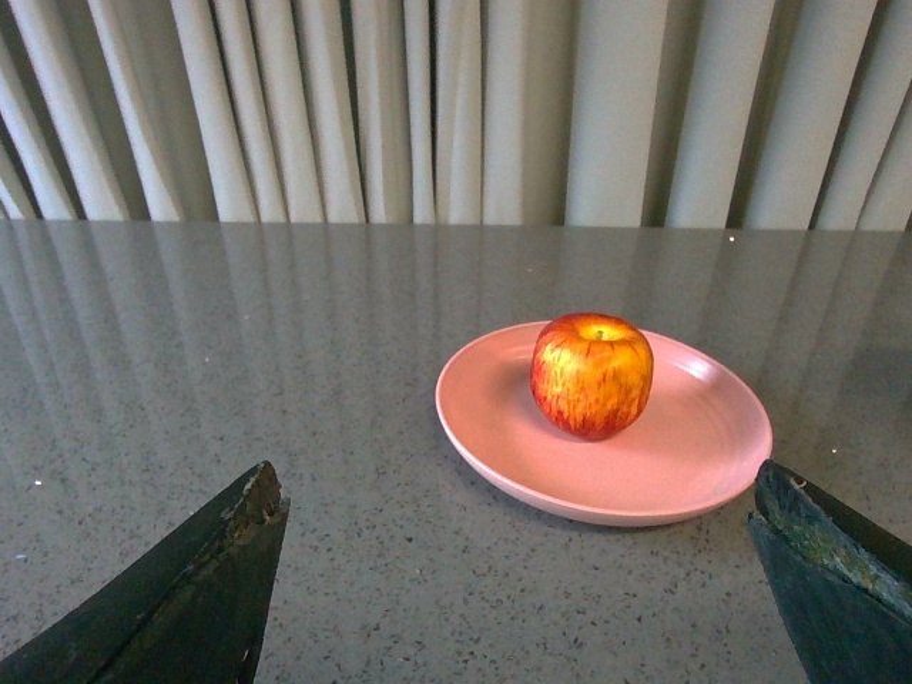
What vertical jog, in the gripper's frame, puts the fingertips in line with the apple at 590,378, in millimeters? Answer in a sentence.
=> The up/down move of the end effector in its own frame that lines it up with the apple at 590,378 is 99mm down.
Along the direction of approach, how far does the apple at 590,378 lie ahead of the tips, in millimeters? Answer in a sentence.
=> Ignoring sideways offset, the apple at 590,378 is ahead of the fingertips along the tool axis by 183mm.
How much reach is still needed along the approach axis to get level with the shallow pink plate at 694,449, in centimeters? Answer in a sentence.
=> The remaining forward travel before the fingers are even with the shallow pink plate at 694,449 is 18.1cm.
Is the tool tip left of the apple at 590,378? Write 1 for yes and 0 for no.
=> 1
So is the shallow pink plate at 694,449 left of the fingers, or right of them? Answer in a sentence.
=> From the hand's current position, the shallow pink plate at 694,449 is to the right.
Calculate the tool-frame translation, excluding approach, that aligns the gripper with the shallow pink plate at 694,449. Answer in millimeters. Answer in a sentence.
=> The alignment correction needed for the shallow pink plate at 694,449 in the gripper's frame is 131mm to the right and 147mm down.
